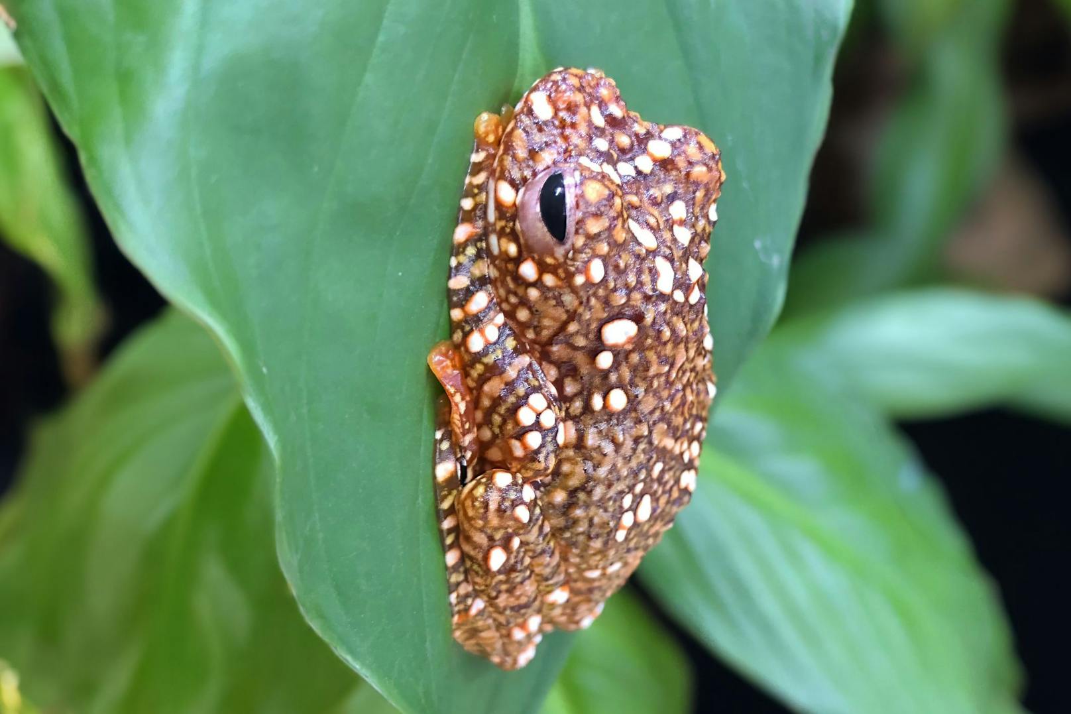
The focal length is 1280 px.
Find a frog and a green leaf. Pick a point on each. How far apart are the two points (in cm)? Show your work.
Frog: pixel (568, 359), depth ≈ 6.4 cm
Green leaf: pixel (830, 557), depth ≈ 11.0 cm
Difference in the image plane ≈ 2.9 cm
Depth difference = 11.0 − 6.4 = 4.6 cm
Straight-line distance = √(difference in the image plane² + depth difference²) = √(2.9² + 4.6²) = 5.4 cm
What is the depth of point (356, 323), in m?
0.057
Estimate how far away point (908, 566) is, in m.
0.112
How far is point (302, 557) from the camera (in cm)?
5.6
